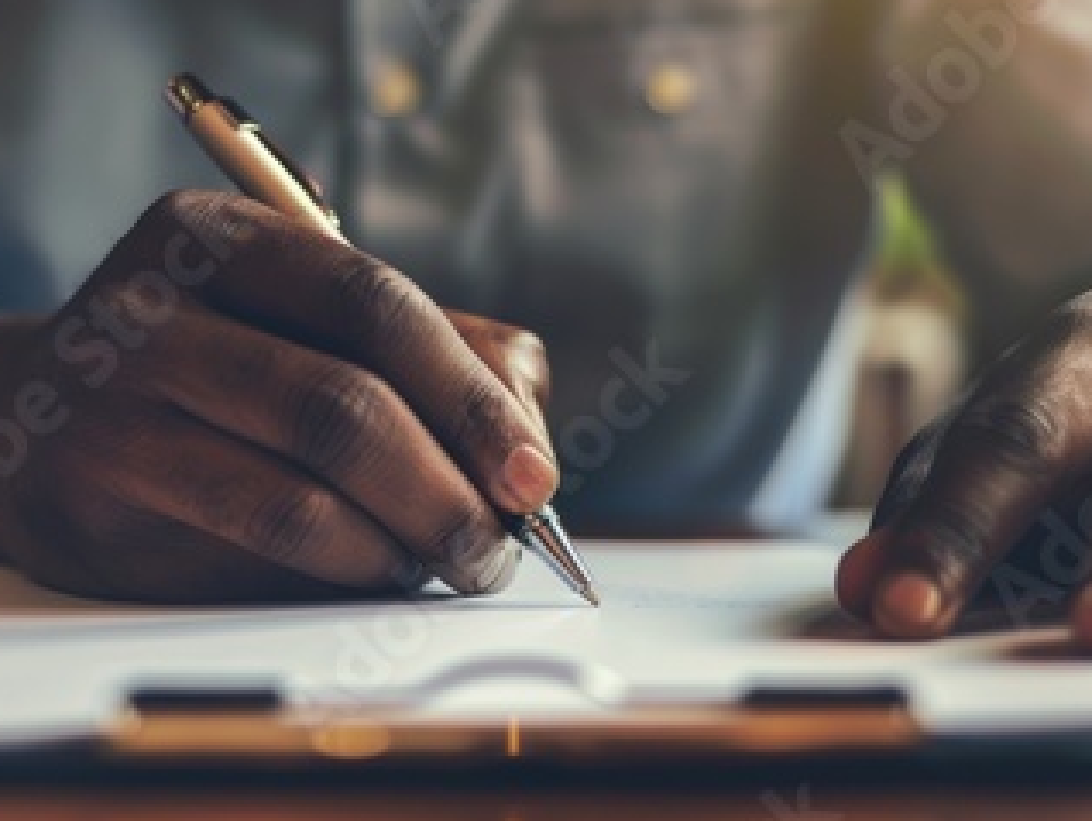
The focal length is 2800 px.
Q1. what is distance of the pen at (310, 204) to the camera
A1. Approximately 56.8 cm.

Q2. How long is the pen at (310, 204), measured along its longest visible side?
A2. Approximately 13.4 cm.

